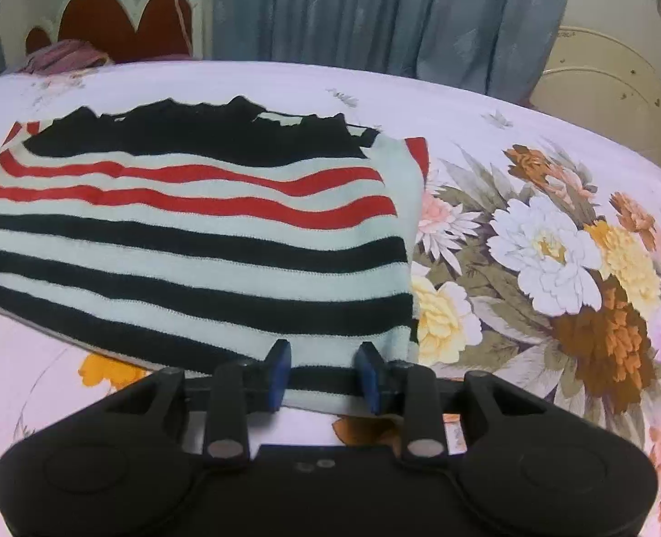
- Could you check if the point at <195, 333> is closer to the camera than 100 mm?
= no
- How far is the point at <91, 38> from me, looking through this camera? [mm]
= 1153
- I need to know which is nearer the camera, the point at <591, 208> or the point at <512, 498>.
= point at <512, 498>
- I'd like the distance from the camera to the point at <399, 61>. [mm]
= 1217
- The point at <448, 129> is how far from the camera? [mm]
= 358
